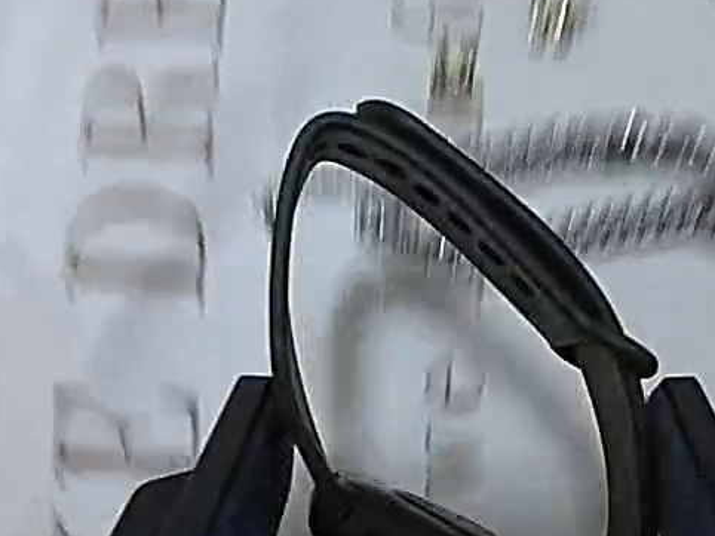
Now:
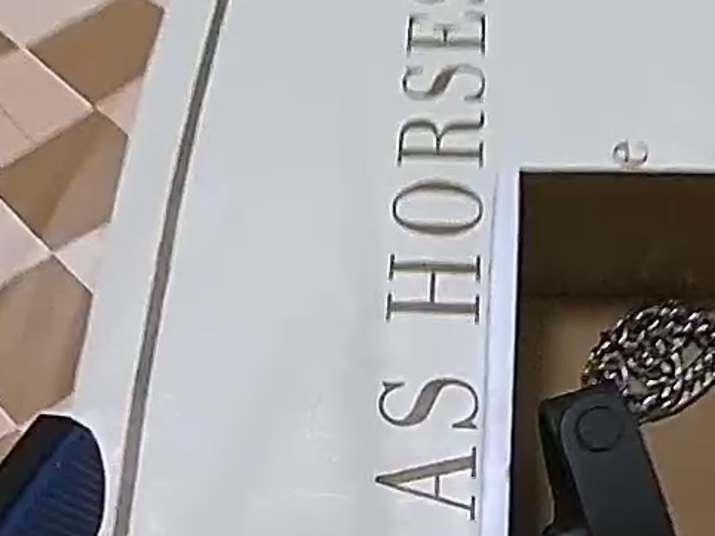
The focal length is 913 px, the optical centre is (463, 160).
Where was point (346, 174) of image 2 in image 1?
out of view
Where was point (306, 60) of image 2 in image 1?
out of view
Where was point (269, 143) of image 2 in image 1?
out of view
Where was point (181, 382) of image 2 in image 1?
out of view
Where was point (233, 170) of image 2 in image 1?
out of view
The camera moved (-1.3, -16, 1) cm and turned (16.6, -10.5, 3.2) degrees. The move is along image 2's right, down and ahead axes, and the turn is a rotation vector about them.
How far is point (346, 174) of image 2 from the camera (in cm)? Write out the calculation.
Same point in image 1: out of view, so can't triangulate
Depth: about 29.7 cm
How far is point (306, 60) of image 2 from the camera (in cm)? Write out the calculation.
Same point in image 1: out of view, so can't triangulate
Depth: about 32.3 cm
